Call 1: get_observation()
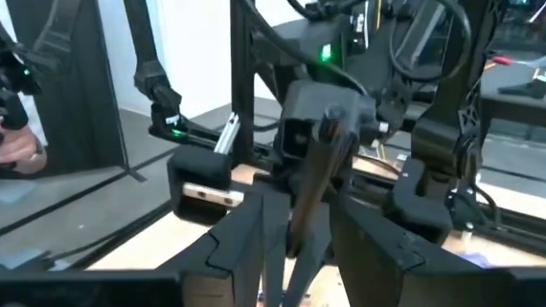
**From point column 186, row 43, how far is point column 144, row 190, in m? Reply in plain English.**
Approximately 1.52 metres.

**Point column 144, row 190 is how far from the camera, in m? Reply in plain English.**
2.01 metres, roughly.

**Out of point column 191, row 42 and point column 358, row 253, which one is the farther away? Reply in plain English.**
Point column 191, row 42, I'd say.

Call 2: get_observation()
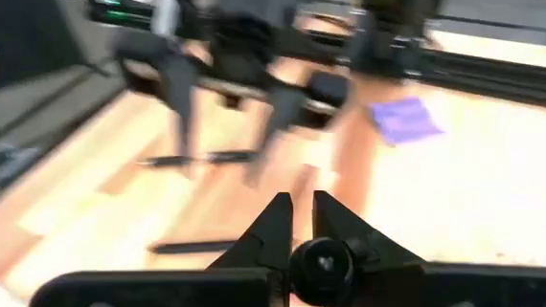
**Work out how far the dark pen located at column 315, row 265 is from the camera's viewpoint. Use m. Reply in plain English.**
The depth is 0.06 metres.

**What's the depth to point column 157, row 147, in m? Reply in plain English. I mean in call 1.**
I'd say 2.58 metres.

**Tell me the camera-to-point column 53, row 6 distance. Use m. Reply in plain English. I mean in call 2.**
I'd estimate 1.77 metres.

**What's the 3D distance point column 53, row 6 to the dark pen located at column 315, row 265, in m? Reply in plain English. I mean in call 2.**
It comes to 2.31 metres.

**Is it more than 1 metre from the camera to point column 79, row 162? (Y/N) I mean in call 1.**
Y

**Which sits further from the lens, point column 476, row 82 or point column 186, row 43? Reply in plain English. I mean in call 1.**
Probably point column 186, row 43.

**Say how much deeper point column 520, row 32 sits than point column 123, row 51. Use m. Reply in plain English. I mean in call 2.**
By about 1.82 metres.

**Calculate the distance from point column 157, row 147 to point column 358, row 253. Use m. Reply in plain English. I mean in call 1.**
About 2.69 metres.

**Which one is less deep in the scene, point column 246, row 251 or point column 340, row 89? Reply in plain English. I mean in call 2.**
Point column 246, row 251, it seems.

